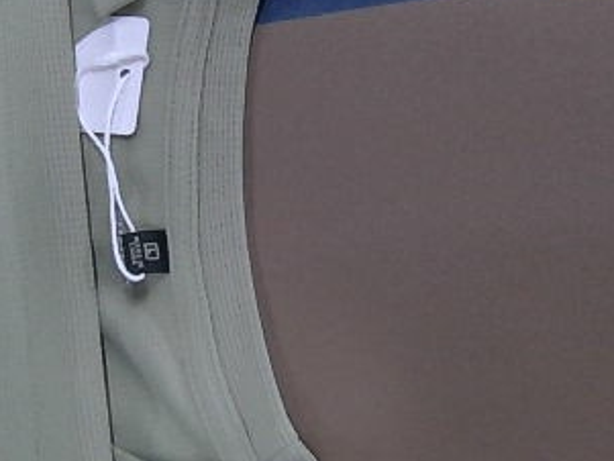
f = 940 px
| the surface at x=196, y=429 camera depth | 11.7 inches. |
| the surface at x=353, y=96 depth estimate | 11.5 inches. |
| estimated depth of the surface at x=74, y=311 | 11.7 inches. |
| the surface at x=437, y=417 depth | 11.1 inches. |
| Euclidean the surface at x=376, y=107–the surface at x=437, y=417 | 3.8 inches. |
| true distance the surface at x=527, y=249 to the surface at x=353, y=96 | 2.8 inches. |
